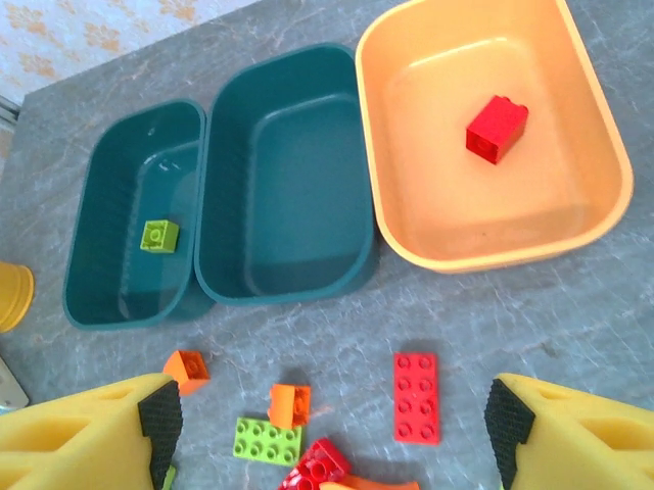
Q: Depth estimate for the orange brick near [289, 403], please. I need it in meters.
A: 0.317 meters.
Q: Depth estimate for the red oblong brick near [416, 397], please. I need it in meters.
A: 0.296 meters.
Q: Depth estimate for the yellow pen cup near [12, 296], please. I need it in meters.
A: 0.502 meters.
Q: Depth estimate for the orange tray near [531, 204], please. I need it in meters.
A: 0.319 meters.
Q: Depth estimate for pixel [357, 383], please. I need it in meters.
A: 0.333 meters.
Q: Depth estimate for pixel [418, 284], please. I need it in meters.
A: 0.339 meters.
